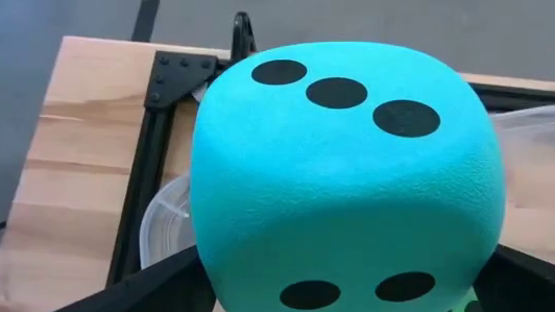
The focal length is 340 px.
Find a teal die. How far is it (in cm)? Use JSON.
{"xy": [344, 188], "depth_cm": 6.8}
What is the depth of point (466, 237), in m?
0.079
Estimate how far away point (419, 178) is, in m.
0.069
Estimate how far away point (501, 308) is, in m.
0.089
